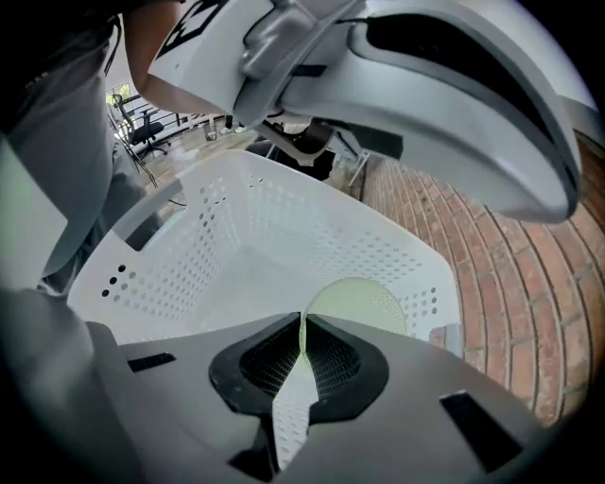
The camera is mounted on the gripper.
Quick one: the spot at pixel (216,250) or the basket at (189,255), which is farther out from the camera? the spot at pixel (216,250)
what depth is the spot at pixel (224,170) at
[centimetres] about 16.3 cm
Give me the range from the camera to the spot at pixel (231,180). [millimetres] about 180 mm
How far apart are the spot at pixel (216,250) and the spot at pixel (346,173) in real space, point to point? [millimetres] about 2293 mm
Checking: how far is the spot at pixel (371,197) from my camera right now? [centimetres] about 143.0 cm
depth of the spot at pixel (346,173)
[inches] about 80.8 in
